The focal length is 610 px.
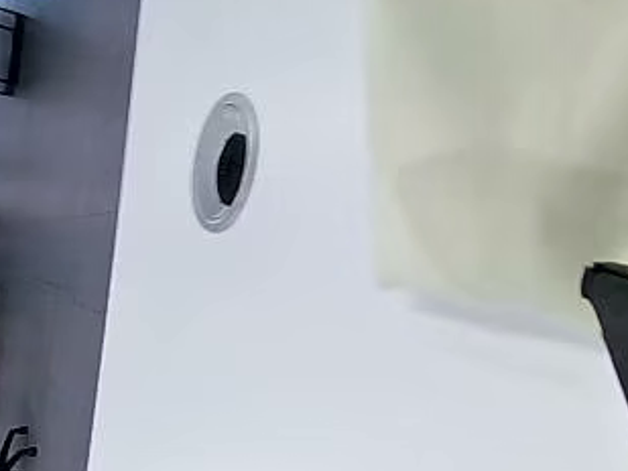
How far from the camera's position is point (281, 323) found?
0.793 ft

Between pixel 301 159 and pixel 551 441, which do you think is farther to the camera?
pixel 301 159

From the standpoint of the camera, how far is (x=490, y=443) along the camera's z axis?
0.151 meters

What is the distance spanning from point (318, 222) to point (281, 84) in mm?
72

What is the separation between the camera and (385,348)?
0.190 metres

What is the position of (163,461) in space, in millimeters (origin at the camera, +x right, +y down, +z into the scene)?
(-77, 117, 312)

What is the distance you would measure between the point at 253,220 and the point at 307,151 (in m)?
0.046

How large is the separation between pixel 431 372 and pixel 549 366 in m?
0.039

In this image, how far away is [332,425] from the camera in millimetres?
207

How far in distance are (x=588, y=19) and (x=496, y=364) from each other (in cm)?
8.4

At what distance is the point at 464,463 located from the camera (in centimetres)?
15.8

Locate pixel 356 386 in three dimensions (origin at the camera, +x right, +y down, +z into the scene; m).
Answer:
(0.014, 0.050, 0.199)

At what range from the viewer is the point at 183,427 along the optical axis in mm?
298

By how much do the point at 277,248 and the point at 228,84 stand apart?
0.101 m

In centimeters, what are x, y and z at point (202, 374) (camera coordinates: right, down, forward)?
(-5.3, 6.6, 29.0)

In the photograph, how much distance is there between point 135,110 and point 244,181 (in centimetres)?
16.2

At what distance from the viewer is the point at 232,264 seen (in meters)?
0.282

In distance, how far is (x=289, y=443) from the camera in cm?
22.6

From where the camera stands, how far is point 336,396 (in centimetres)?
20.7
